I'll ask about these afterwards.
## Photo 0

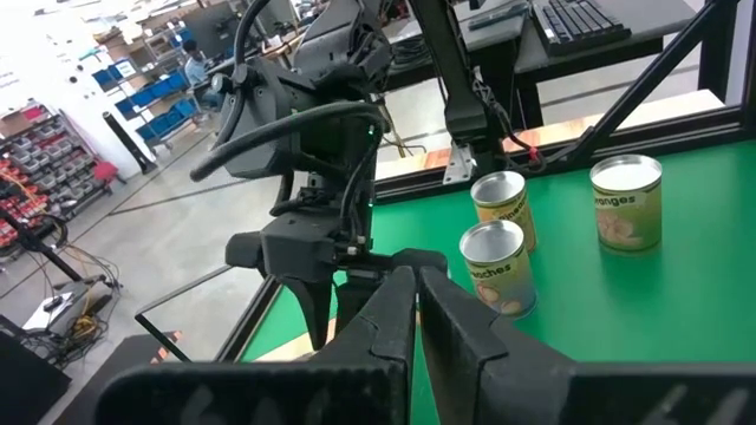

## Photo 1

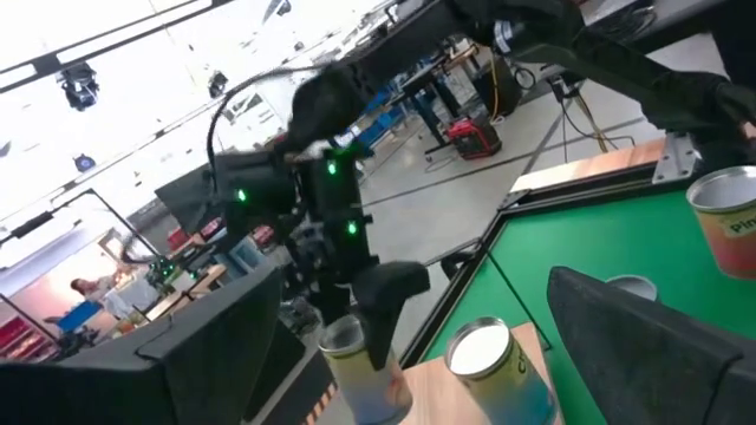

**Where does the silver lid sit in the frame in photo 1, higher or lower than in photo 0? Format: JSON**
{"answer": "lower"}

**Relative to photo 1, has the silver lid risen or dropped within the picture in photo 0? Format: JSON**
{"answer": "risen"}

